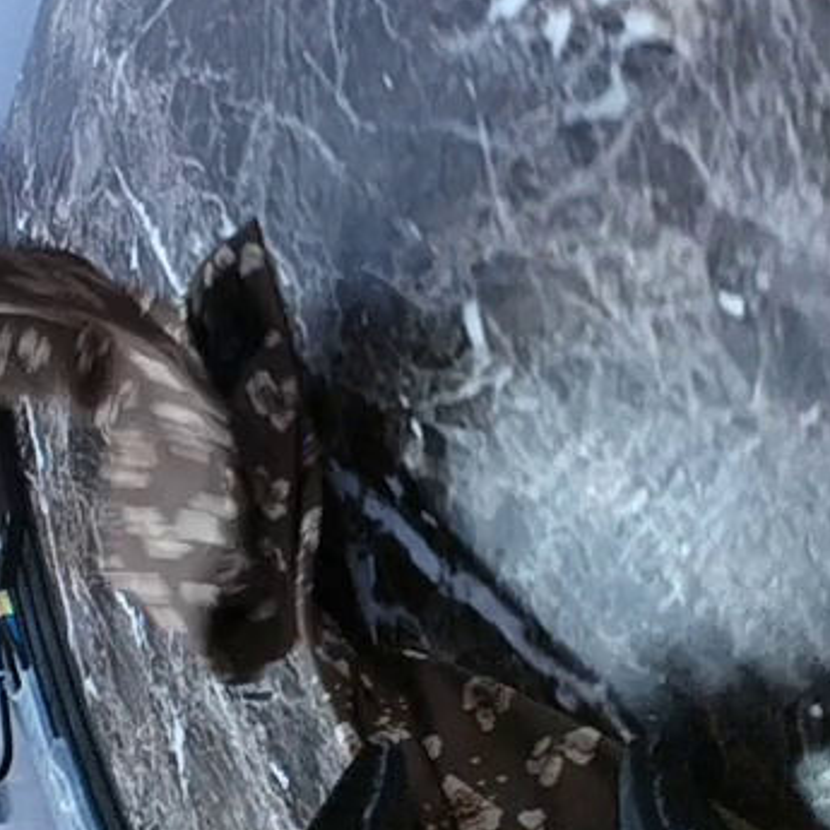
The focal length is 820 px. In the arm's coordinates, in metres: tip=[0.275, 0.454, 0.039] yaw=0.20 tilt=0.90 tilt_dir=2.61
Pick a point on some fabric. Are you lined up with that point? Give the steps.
Fabric: pixel (210, 470)
Where the gripper would land if it went straight down: (610, 734)
Error right in the picture: about -0.068 m
Error up in the picture: about 0.037 m
Picture right, in the arm's axes = (cos(yaw), sin(yaw)) = (cos(0.20), sin(0.20)) = (0.980, 0.199)
Picture up, in the arm's axes = (-sin(yaw), cos(yaw)) = (-0.199, 0.980)
Move = error right * picture right + error up * picture up = -0.068 * (0.980, 0.199) + 0.037 * (-0.199, 0.980) = (-0.074, 0.023) m
Goal = tip + move = (0.275, 0.454) + (-0.074, 0.023) = (0.201, 0.477) m
Distance to move = sqrt((-0.074)^2 + 0.023^2) = 0.077 m
Lined up (within 0.02 m)? 0.077 >= 0.02, so no
